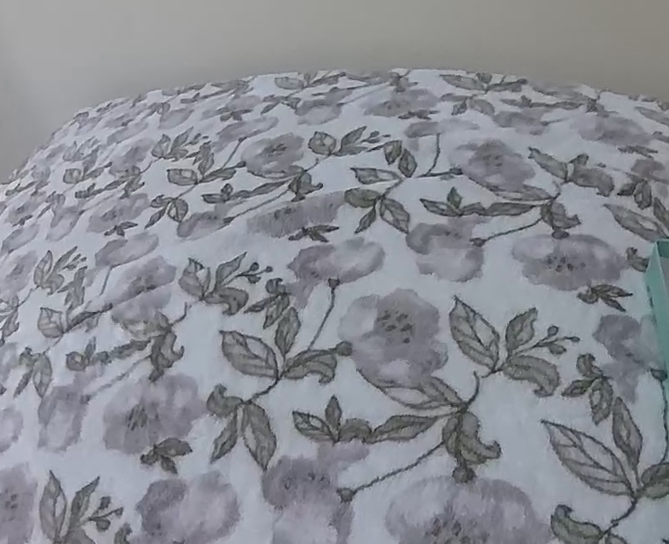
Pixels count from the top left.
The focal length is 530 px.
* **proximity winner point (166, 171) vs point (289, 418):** Point (289, 418)
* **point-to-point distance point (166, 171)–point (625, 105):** 49.4 centimeters
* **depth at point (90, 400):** 34.8 centimeters
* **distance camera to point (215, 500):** 27.1 centimeters
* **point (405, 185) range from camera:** 43.2 centimeters
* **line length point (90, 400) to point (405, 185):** 29.7 centimeters
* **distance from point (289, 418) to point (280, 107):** 41.9 centimeters
